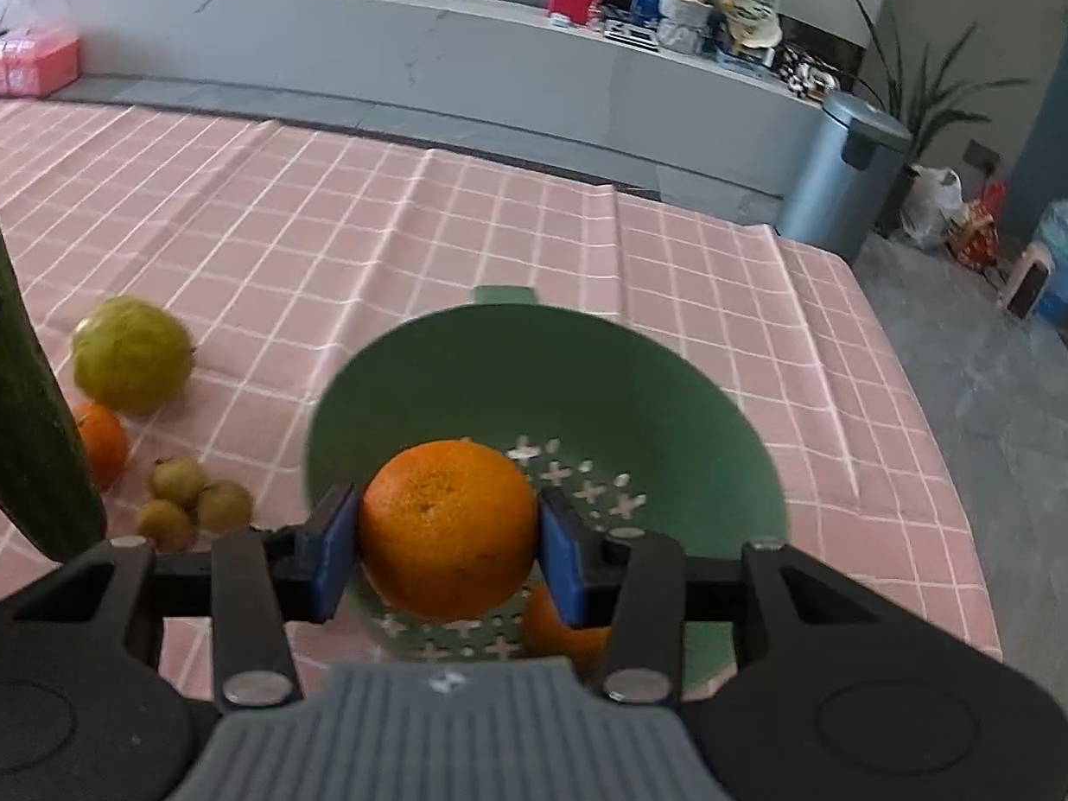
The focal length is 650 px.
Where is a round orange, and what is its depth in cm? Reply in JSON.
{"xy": [447, 530], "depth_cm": 12.4}
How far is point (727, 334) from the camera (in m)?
0.452
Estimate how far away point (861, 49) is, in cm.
152.8
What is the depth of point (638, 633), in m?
0.068
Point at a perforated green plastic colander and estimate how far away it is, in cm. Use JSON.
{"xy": [547, 370], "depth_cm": 32.3}
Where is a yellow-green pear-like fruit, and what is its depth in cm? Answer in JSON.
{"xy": [131, 352], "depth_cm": 29.6}
